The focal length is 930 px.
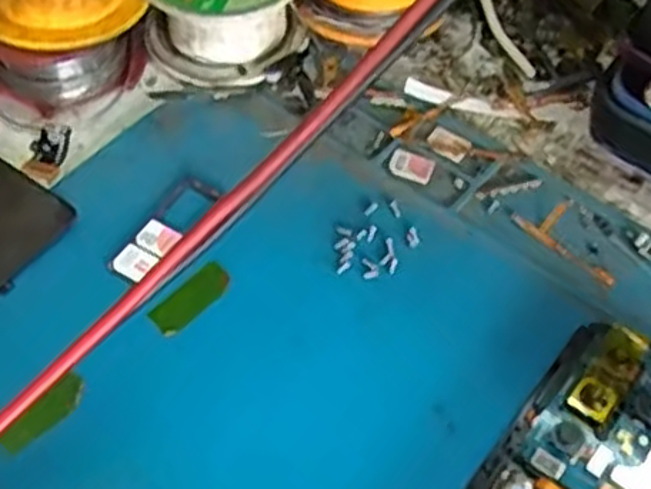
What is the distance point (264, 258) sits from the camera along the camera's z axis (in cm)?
25.4

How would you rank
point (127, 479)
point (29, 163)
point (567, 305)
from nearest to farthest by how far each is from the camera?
point (127, 479)
point (567, 305)
point (29, 163)

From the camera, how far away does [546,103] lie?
0.297 metres

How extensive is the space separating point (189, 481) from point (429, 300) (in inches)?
3.06

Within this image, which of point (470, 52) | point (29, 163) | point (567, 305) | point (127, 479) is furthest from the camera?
point (470, 52)

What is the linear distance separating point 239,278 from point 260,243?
0.039 ft

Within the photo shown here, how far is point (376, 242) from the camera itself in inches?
10.22

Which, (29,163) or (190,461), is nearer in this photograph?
(190,461)

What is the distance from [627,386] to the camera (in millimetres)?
227

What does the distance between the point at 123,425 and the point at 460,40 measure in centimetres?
17.0

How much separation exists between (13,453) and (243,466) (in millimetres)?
53

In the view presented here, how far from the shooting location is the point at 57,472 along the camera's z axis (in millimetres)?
218

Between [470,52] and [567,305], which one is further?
[470,52]

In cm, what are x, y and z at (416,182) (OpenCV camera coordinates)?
(2.7, -1.8, 27.5)

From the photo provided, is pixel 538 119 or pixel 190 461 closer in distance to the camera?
pixel 190 461

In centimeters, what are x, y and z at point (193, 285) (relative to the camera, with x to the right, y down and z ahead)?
(-3.5, 1.1, 24.8)

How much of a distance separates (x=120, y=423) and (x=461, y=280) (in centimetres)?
9.6

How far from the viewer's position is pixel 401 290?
0.251m

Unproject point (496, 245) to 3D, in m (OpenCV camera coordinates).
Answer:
(0.048, 0.000, 0.262)

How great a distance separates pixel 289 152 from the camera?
21.0cm

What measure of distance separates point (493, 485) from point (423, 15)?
4.27 inches

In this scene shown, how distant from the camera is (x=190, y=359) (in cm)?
23.6

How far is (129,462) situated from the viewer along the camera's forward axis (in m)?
0.220
